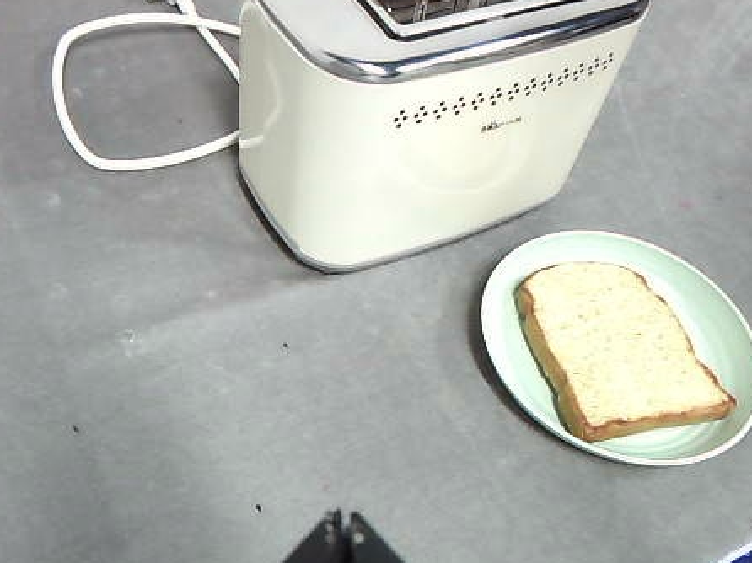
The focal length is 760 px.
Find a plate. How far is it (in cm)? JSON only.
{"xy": [719, 331], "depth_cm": 57.8}
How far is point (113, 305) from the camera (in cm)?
53.0
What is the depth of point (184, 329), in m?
0.526
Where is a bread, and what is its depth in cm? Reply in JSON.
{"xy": [609, 344], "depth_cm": 52.9}
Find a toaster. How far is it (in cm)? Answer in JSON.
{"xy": [418, 112], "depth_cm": 44.5}
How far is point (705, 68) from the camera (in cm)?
76.7
